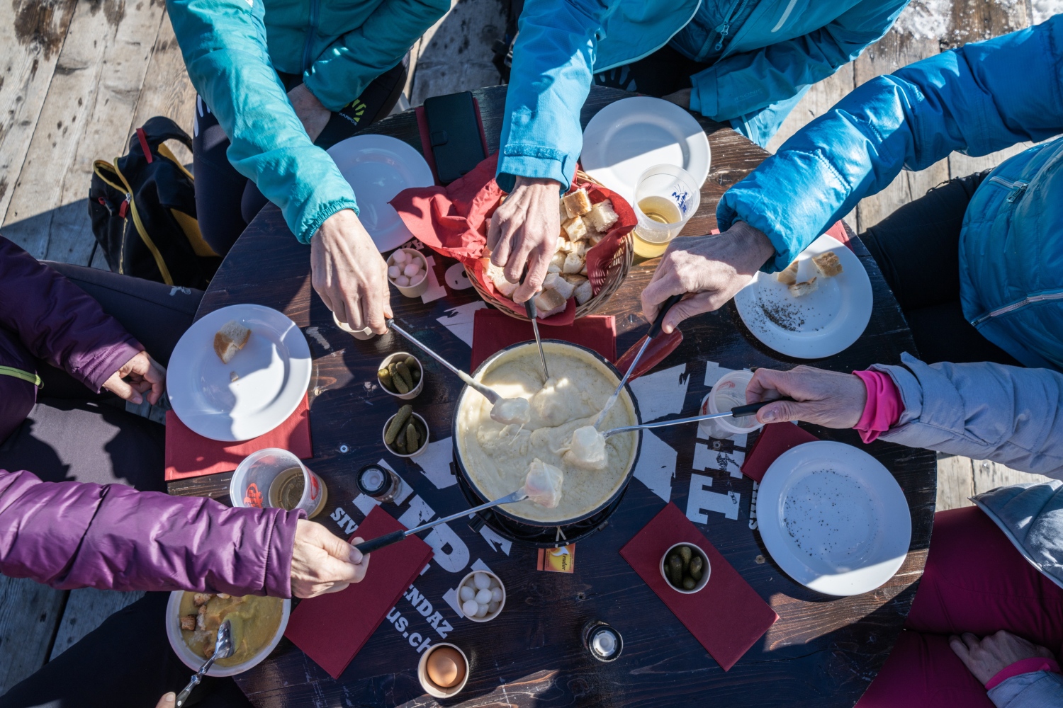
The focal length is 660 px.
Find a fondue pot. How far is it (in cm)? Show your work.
Location: (538, 527)
Edges: (536, 546), (555, 340)
Span in the image = √((555 - 536)² + (546 - 340)²) = 207 px
Physical span ≈ 25.9 cm
Distance = focal length × physical span / span in the image = 660 × 25.9 / 207 = 82.6 cm
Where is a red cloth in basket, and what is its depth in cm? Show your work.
Location: (471, 222)
Edges: (390, 203), (616, 250)
Span in the image = √((616 - 390)² + (250 - 203)²) = 231 px
Physical span ≈ 31.1 cm
Distance = focal length × physical span / span in the image = 660 × 31.1 / 231 = 88.9 cm
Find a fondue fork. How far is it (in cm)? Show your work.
Location: (699, 417)
Edges: (602, 434), (791, 398)
Span in the image = √((791 - 602)² + (434 - 398)²) = 192 px
Physical span ≈ 23.3 cm
Distance = focal length × physical span / span in the image = 660 × 23.3 / 192 = 80.1 cm
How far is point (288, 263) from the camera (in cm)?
96.7
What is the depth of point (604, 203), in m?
0.891
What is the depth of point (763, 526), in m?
0.851
